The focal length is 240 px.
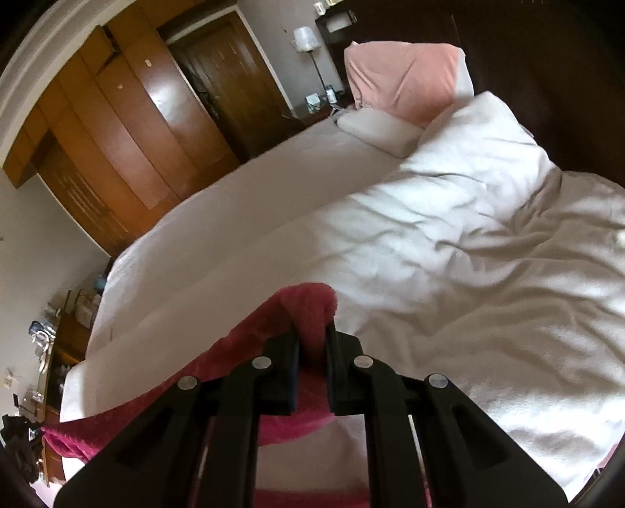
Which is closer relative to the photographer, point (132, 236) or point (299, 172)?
point (299, 172)

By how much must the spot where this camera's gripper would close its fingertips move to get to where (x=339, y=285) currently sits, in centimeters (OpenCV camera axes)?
(4.2, 0.4, 24.5)

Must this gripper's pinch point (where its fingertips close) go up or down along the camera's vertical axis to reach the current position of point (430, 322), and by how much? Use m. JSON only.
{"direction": "down", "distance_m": 0.050}

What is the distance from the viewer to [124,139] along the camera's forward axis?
5.639ft

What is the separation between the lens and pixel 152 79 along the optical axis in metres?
1.467

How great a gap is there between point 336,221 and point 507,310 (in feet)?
1.067

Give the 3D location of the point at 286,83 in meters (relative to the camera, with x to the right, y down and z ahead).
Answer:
(-0.293, -2.044, 2.278)

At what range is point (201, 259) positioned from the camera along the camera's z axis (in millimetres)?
844

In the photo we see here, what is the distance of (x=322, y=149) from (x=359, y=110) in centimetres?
29.7

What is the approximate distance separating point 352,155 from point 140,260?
1.245 metres

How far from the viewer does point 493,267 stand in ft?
0.924

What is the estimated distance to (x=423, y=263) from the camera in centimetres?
34.7

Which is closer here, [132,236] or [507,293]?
[507,293]

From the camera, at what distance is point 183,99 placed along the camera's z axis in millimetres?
1752

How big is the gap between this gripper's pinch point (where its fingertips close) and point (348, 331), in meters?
0.218

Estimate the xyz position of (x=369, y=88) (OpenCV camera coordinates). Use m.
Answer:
(0.258, -0.757, 0.859)

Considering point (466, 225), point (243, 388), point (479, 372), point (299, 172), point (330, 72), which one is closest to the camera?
point (243, 388)

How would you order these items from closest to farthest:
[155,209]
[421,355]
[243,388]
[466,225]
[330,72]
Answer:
[243,388]
[421,355]
[466,225]
[330,72]
[155,209]

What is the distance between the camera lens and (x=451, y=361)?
0.221 metres

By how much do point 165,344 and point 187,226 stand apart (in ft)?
2.719

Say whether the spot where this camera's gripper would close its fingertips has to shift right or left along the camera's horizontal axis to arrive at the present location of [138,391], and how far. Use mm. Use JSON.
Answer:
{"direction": "left", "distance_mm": 374}

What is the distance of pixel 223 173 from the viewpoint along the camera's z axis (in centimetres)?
242.7

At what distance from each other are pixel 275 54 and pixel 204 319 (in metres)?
2.750

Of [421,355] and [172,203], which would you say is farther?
[172,203]

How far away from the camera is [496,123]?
0.976 ft

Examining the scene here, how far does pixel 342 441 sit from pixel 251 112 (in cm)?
343.2

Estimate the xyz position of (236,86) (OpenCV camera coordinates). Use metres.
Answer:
(-0.979, -2.227, 2.452)
